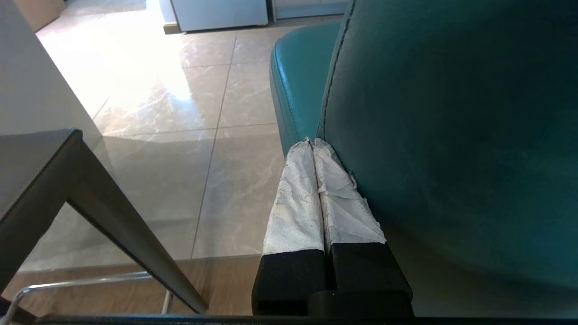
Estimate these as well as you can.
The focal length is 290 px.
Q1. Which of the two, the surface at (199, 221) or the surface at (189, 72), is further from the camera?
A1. The surface at (189, 72)

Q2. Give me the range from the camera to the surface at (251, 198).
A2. About 93.8 cm

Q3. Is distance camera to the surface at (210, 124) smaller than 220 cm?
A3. Yes

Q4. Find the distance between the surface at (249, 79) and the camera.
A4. About 140.2 cm

